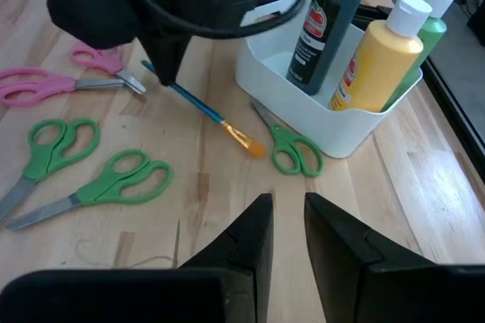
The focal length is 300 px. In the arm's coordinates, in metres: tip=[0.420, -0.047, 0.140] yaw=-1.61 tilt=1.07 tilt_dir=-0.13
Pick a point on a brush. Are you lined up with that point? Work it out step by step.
Brush: pixel (255, 148)
Spot straight below the gripper: (245, 311)
Error right in the image ≈ 0.002 m
Error up in the image ≈ 0.158 m
Image right, in the arm's axes = (cos(yaw), sin(yaw)) = (cos(-1.61), sin(-1.61)) = (-0.039, -0.999)
Image up, in the arm's axes = (-sin(yaw), cos(yaw)) = (0.999, -0.039)
Move = error right · image right + error up · image up = 0.002 · (-0.039, -0.999) + 0.158 · (0.999, -0.039) = (0.158, -0.008) m
Goal = tip + move = (0.420, -0.047) + (0.158, -0.008) = (0.578, -0.055) m
Length of the move = √(0.158² + (-0.008)²) = 0.158 m
Lined up (within 0.02 m)? 0.158 ≥ 0.02, so no
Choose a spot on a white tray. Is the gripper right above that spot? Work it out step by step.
White tray: pixel (337, 129)
Spot straight below the gripper: (245, 311)
Error right in the image ≈ 0.081 m
Error up in the image ≈ 0.162 m
Image right, in the arm's axes = (cos(yaw), sin(yaw)) = (cos(-1.61), sin(-1.61)) = (-0.039, -0.999)
Image up, in the arm's axes = (-sin(yaw), cos(yaw)) = (0.999, -0.039)
Move = error right · image right + error up · image up = 0.081 · (-0.039, -0.999) + 0.162 · (0.999, -0.039) = (0.159, -0.087) m
Goal = tip + move = (0.420, -0.047) + (0.159, -0.087) = (0.579, -0.134) m
Length of the move = √(0.159² + (-0.087)²) = 0.181 m
Lined up (within 0.02 m)? 0.181 ≥ 0.02, so no
